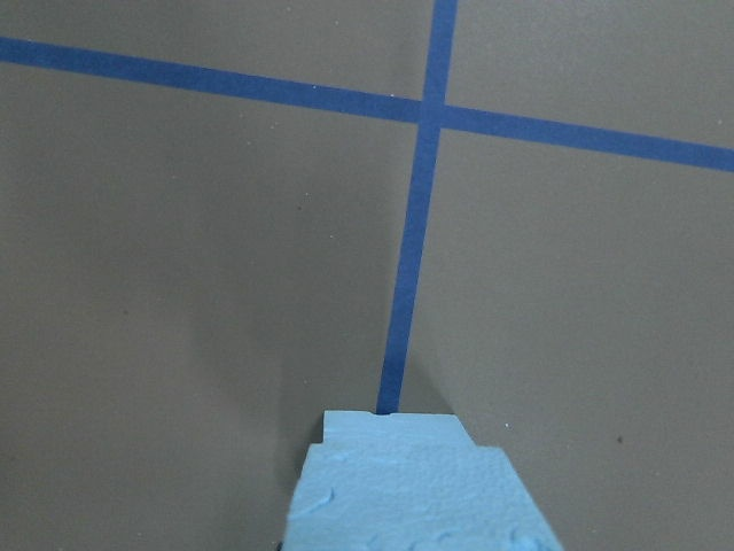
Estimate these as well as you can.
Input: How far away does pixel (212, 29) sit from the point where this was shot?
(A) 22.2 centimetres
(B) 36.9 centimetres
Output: A
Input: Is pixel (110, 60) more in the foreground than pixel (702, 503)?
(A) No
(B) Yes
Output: B
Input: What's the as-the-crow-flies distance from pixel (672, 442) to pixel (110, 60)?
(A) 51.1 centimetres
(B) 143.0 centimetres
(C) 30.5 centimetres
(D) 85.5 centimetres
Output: C
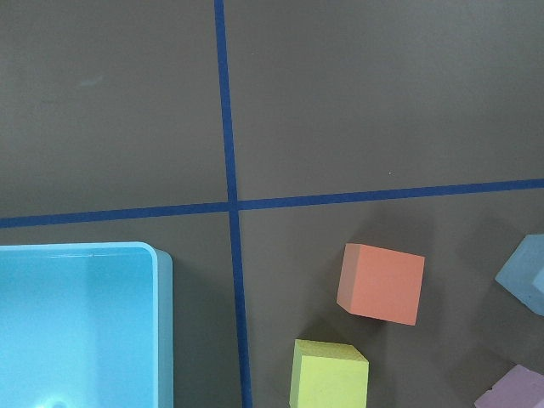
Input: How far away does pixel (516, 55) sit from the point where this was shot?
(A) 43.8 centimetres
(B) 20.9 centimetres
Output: A
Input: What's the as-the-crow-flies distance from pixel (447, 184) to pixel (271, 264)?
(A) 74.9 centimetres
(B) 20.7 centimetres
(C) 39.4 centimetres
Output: B
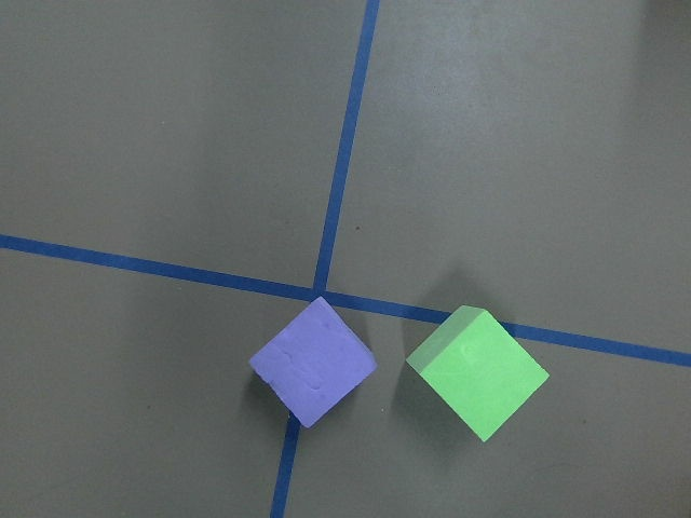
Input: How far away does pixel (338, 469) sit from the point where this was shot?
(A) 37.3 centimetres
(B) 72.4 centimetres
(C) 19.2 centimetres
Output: A
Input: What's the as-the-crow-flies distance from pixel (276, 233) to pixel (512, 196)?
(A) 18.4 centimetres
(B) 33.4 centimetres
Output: A
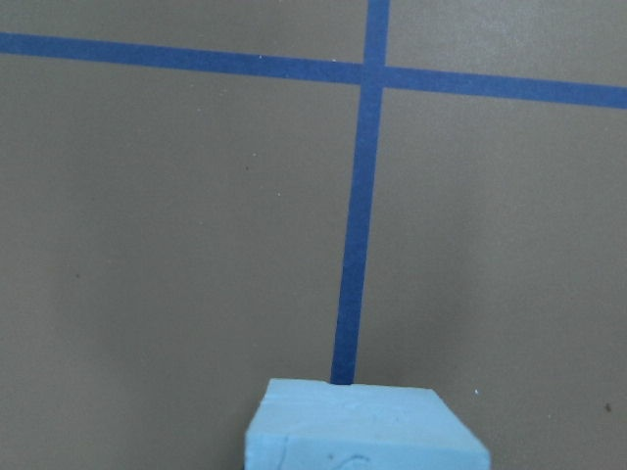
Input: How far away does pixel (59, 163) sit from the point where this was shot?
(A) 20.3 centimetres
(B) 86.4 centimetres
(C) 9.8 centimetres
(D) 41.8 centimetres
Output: A
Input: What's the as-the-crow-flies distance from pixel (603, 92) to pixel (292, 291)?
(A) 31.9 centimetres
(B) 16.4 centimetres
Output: B
